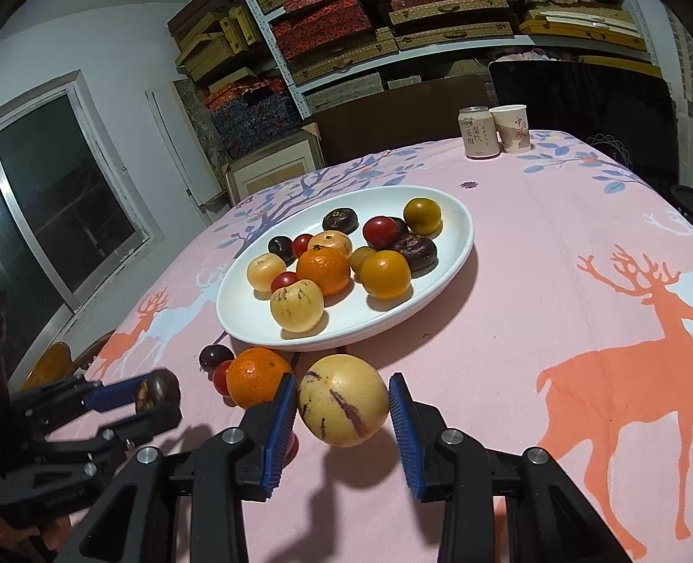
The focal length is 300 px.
i need the depth for the spot at <155, 245>
[inches]
Answer: 51.4 in
Give me the direct distance from the spot at <484, 81> to the spot at <485, 358>. [inches]
Answer: 51.9 in
distance from camera to the spot at <106, 203>? [inches]
Answer: 44.0 in
